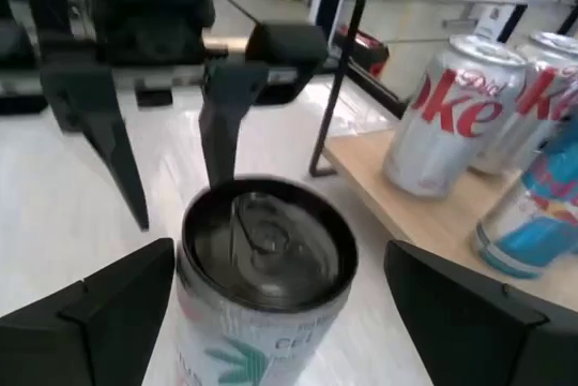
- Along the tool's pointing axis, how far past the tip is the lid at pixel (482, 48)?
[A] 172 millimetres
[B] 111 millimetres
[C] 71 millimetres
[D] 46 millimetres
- A
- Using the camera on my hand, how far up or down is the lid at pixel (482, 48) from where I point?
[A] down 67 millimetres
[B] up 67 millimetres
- B
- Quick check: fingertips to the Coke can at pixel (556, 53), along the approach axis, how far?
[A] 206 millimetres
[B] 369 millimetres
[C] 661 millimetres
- A
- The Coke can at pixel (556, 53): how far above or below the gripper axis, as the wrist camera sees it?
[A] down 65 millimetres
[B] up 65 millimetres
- B
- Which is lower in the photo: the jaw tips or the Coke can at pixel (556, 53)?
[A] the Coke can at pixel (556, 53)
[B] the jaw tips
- B
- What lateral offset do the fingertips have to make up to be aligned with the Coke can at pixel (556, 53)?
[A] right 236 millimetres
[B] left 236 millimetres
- A
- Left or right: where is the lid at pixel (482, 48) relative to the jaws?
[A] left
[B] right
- B
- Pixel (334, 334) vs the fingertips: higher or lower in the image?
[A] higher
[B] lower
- B
